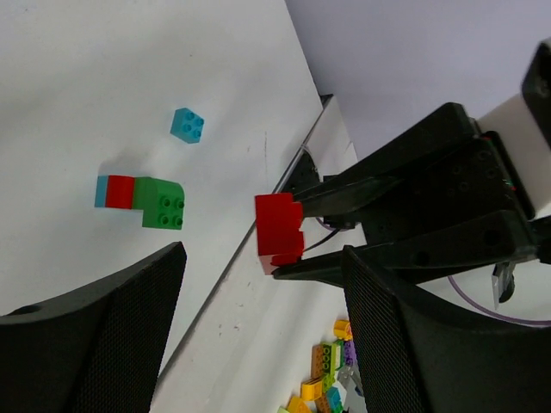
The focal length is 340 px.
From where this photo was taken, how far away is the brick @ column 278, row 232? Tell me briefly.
Maybe 0.167 meters.
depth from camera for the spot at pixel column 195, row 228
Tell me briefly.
0.437 meters from the camera.
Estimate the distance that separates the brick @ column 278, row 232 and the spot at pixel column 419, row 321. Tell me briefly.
Around 0.100 meters, point to point.
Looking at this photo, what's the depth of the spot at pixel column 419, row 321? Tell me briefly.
0.073 meters, roughly.
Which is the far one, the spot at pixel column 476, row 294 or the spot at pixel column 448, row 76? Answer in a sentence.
The spot at pixel column 476, row 294 is the farther one.
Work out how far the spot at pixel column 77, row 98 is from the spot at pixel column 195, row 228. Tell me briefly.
Around 0.198 meters, point to point.
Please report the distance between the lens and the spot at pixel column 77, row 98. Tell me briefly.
0.313 meters from the camera.
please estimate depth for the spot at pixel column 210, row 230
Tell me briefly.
Roughly 0.459 meters from the viewpoint.
